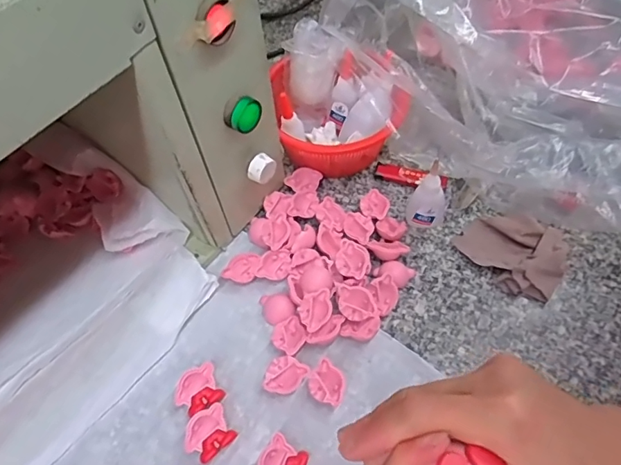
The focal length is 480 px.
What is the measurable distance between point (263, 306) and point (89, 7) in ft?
0.899

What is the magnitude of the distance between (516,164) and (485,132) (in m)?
0.059

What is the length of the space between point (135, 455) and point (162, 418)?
0.106ft

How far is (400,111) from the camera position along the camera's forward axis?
430 millimetres

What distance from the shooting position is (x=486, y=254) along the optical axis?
1.484ft

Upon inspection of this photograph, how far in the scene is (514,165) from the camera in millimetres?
443

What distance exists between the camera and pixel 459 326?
42.1 centimetres

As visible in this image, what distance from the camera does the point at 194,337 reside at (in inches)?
16.90

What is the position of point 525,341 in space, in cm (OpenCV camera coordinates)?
(18.5, 9.4, 41.1)

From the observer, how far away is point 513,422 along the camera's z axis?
19.3 cm

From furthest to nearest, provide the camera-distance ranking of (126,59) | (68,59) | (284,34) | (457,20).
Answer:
(284,34) → (457,20) → (126,59) → (68,59)

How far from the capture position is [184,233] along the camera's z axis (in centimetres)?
45.6

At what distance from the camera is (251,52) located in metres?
0.356

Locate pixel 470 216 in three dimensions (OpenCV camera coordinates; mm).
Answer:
(160, -16, 481)

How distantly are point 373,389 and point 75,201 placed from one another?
329 mm

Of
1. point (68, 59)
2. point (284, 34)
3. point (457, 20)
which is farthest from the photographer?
point (284, 34)

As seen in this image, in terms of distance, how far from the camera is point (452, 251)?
0.460 metres

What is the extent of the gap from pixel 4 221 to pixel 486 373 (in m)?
0.449

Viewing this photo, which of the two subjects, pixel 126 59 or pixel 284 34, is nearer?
pixel 126 59

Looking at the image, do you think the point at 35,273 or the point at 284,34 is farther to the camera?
the point at 284,34

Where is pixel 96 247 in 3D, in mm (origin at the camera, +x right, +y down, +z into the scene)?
(-198, 14, 452)

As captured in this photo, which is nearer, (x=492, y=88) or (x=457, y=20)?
(x=457, y=20)

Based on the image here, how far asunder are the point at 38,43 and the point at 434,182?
313 millimetres
